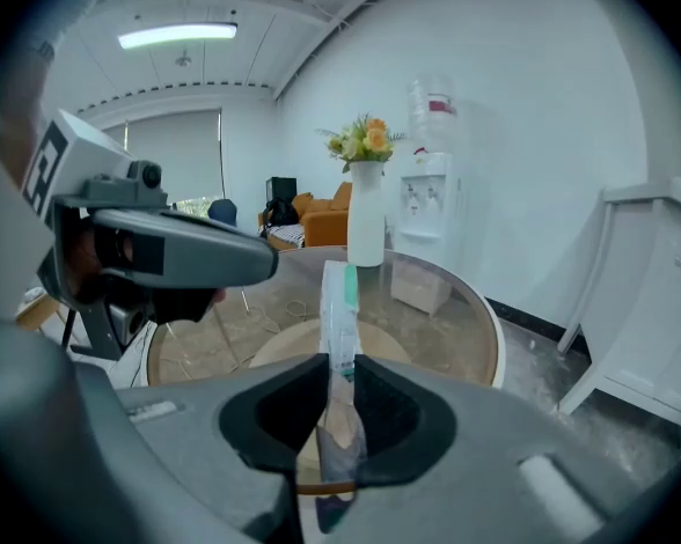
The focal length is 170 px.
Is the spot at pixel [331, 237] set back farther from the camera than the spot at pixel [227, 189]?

No

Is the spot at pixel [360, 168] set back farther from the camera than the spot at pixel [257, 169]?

No

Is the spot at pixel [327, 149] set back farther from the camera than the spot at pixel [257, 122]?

No

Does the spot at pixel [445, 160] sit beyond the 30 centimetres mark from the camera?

Yes

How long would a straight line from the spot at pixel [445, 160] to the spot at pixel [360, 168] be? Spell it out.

Sixty centimetres

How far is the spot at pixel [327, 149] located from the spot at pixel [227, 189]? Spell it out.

One hundred ninety-eight centimetres

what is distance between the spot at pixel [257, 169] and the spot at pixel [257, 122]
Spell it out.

Ninety-three centimetres

